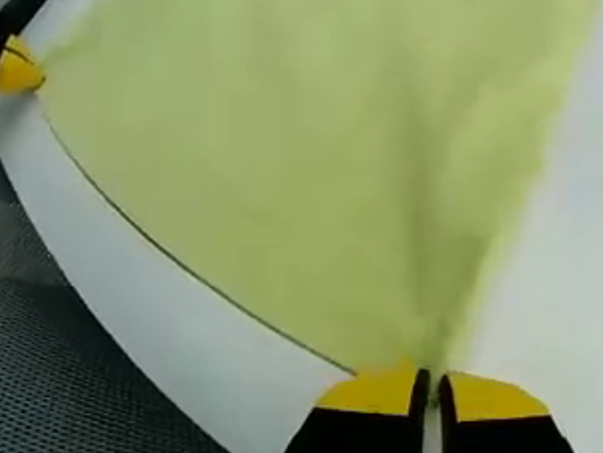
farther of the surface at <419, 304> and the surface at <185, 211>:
The surface at <185, 211>
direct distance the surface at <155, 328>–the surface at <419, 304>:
10.3cm
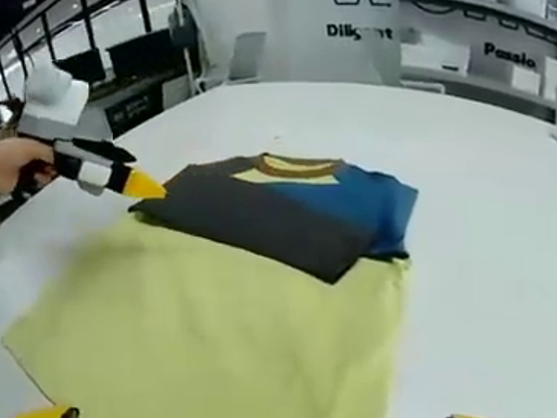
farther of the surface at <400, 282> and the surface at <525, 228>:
The surface at <525, 228>
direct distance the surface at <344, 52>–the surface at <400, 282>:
258.5cm
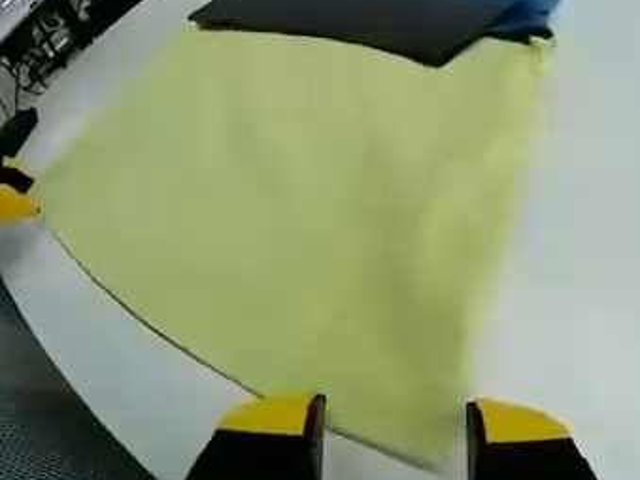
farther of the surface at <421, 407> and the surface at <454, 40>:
The surface at <454, 40>
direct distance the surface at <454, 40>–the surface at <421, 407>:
20.8cm
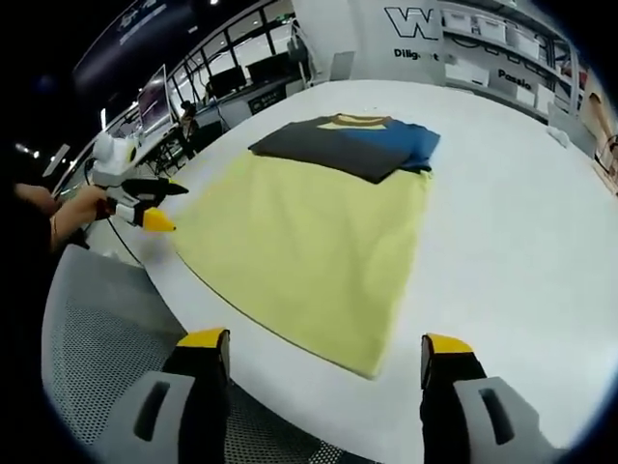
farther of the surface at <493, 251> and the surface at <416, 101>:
The surface at <416, 101>
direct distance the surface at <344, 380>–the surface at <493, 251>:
17.9cm
